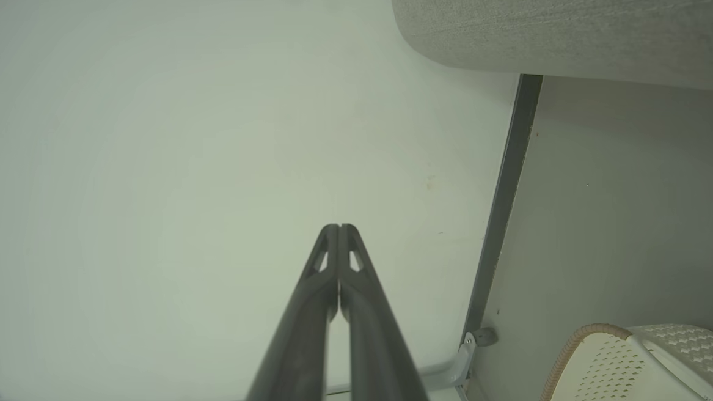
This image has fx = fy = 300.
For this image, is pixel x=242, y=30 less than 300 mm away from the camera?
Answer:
no
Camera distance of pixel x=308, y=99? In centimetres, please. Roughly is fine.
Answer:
53
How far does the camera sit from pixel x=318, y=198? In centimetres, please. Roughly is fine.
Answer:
61
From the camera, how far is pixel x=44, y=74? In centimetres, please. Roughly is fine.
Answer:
43
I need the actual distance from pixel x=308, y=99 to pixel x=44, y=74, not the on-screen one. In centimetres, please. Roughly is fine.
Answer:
40
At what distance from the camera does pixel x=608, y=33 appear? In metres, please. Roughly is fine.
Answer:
0.15
